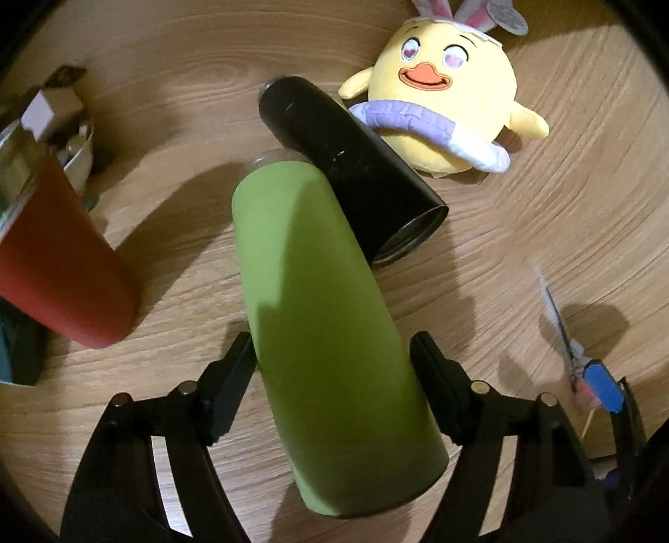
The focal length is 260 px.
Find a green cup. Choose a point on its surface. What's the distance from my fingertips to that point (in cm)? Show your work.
Where the fingertips would meet: pixel (334, 337), depth ≈ 13.1 cm
Green cup: pixel (356, 427), depth ≈ 7.2 cm
Ahead = object depth - fingertip depth = 7.2 - 13.1 = -5.9 cm
Right of the fingertips ≈ 0.7 cm
Down from the fingertips ≈ 1.6 cm
Straight-line distance = sqrt(ahead^2 + right^2 + down^2) = sqrt((-5.9)^2 + 0.7^2 + 1.6^2) = 6.2 cm
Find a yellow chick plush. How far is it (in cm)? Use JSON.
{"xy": [437, 72], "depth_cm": 15.7}
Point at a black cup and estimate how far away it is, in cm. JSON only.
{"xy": [391, 208], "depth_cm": 13.5}
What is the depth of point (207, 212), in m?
0.171
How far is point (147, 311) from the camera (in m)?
0.126
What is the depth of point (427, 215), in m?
0.159
